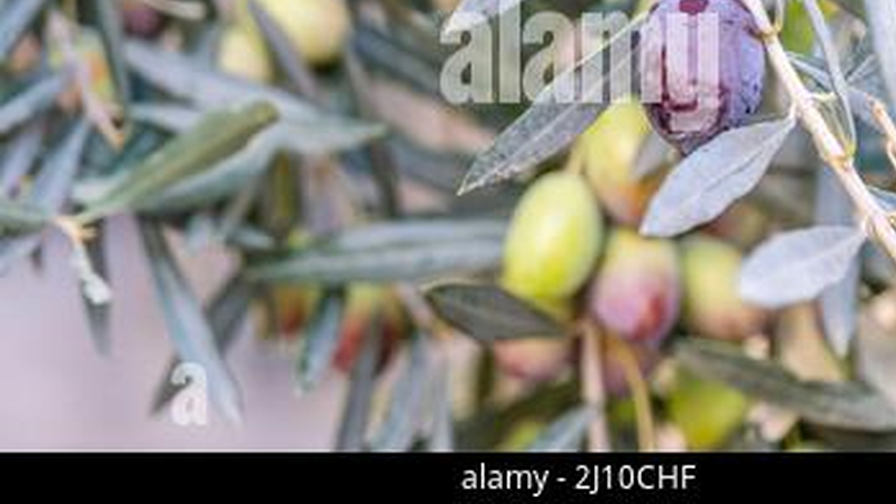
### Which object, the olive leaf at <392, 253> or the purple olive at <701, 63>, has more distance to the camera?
the olive leaf

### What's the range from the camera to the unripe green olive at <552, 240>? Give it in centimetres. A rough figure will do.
43 centimetres

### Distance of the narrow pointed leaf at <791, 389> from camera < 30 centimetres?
no

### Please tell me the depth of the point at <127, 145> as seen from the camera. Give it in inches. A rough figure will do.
18 inches

